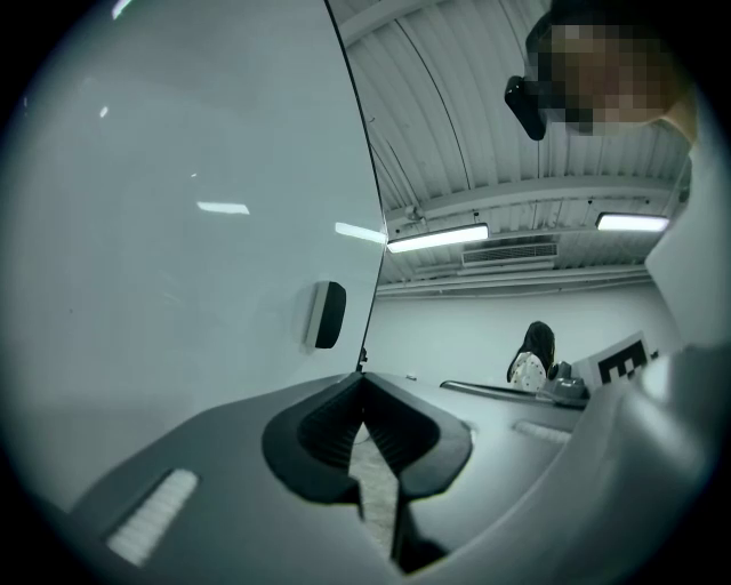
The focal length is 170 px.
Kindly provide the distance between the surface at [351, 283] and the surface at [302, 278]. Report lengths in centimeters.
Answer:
18.6 centimeters
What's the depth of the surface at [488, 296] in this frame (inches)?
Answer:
81.5 inches
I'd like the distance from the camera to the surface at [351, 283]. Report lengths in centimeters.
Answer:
40.9 centimeters
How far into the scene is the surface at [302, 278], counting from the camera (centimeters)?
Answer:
23.1 centimeters
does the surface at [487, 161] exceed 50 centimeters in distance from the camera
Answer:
Yes
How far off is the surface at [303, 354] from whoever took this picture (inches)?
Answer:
9.9 inches
